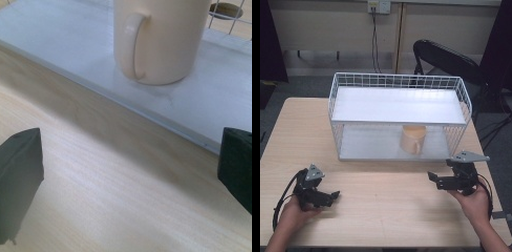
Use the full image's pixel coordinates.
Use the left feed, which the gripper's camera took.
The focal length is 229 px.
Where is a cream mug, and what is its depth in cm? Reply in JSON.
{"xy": [161, 39], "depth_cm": 17.8}
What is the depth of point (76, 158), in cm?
20.1
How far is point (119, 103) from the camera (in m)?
0.232
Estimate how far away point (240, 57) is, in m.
0.246
